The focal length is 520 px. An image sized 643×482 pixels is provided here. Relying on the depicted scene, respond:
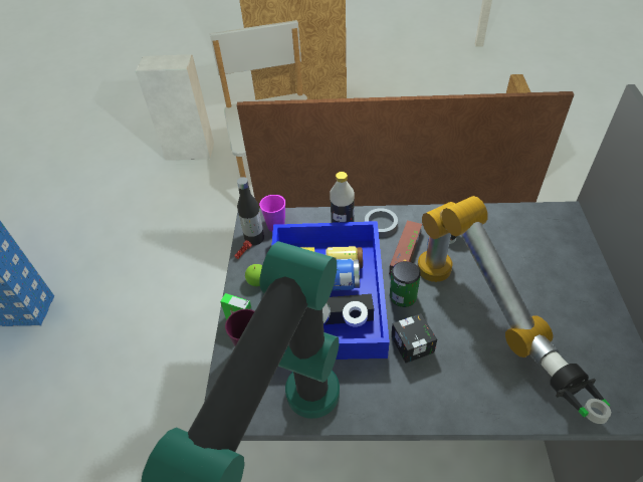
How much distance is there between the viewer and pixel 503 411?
118.9 cm

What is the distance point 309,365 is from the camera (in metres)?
1.045

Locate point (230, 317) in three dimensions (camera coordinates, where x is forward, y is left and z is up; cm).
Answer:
(126.1, 21.9, -18.5)

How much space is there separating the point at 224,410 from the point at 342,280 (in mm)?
645

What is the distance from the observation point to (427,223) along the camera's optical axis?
4.334ft

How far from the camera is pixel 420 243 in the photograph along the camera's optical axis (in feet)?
5.050

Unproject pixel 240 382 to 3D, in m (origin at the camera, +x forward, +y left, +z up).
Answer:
(0.763, 0.118, -0.206)

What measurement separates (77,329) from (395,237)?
5.313 feet

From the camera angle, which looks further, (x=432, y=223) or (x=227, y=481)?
(x=432, y=223)

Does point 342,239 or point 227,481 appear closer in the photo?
point 227,481

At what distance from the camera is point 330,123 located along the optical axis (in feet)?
5.844

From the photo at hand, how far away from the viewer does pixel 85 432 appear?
2.057 metres

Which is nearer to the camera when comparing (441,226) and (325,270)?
(325,270)

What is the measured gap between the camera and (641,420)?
1.160 m

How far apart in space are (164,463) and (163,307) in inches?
72.12

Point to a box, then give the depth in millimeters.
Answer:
(413, 337), 1256 millimeters

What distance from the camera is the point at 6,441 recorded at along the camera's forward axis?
2.047m

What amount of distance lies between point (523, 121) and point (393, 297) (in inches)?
32.88
